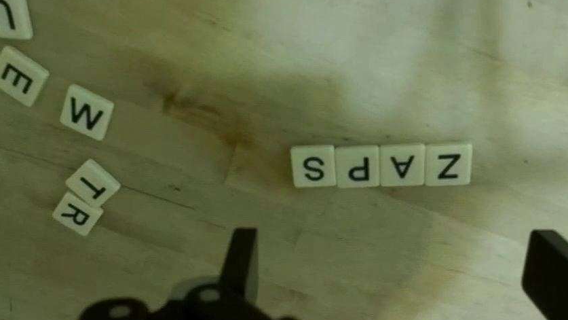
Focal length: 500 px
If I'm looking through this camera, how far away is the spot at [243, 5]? 7.5 in
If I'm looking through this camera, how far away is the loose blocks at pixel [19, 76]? 8.3 in
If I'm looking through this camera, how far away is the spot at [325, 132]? 8.3 in
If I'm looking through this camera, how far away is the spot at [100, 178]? 9.0 in
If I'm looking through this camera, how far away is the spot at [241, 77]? 8.0 in
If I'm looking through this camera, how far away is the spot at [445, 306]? 9.7 in
